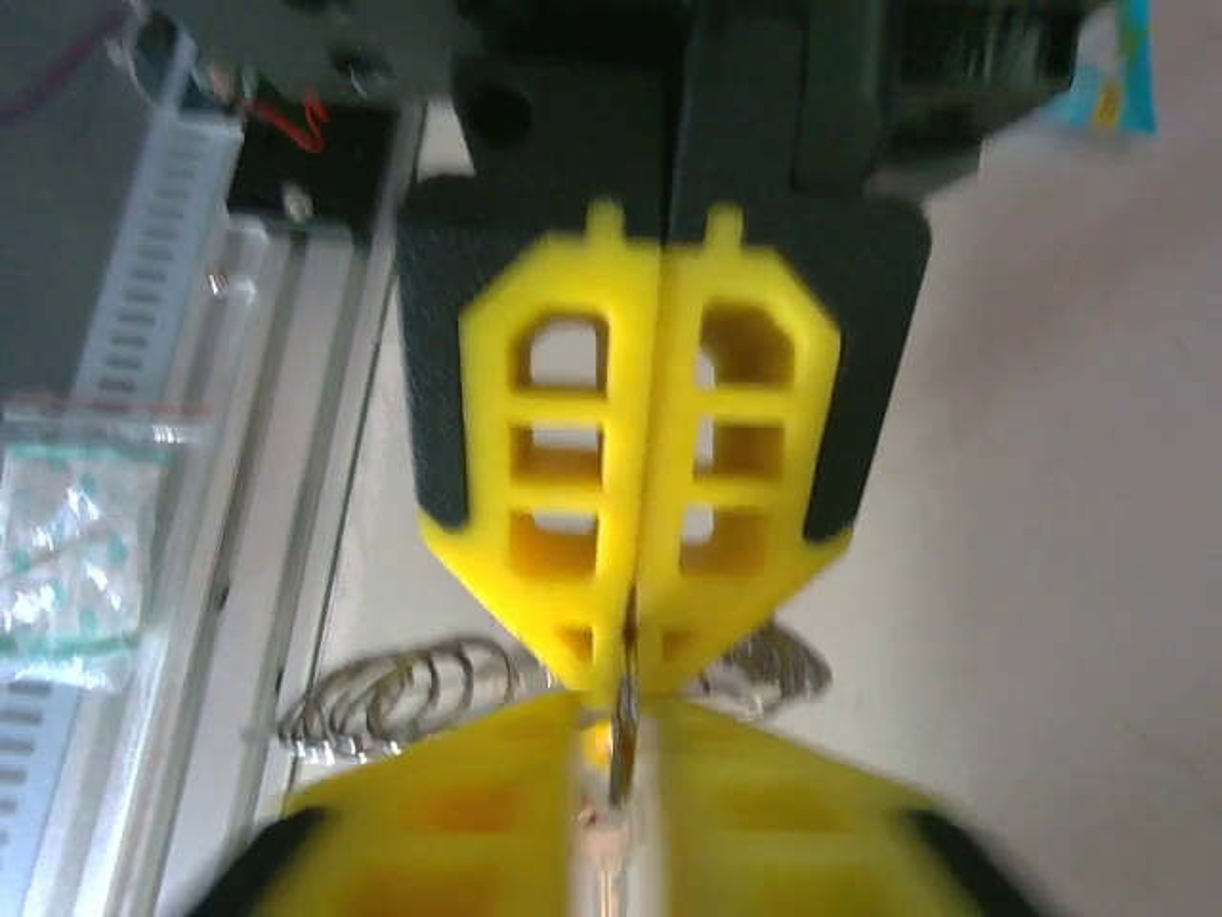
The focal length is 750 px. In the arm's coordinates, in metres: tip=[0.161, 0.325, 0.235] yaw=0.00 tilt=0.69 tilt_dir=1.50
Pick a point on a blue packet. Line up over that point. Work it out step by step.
Blue packet: pixel (1110, 100)
Spot straight below the gripper: (579, 659)
Offset right in the image ~ 0.255 m
Offset up in the image ~ 0.268 m
Image right, in the arm's axes = (cos(yaw), sin(yaw)) = (cos(0.00), sin(0.00)) = (1.000, 0.000)
Image up, in the arm's axes = (-sin(yaw), cos(yaw)) = (0.000, 1.000)
Move = offset right * image right + offset up * image up = 0.255 * (1.000, 0.000) + 0.268 * (0.000, 1.000) = (0.255, 0.268) m
Target = tip + move = (0.161, 0.325) + (0.255, 0.268) = (0.416, 0.593) m
Distance to move = sqrt(0.255**2 + 0.268**2) = 0.370 m
Lined up before moving (within 0.02 m)? 0.370 >= 0.02, so no
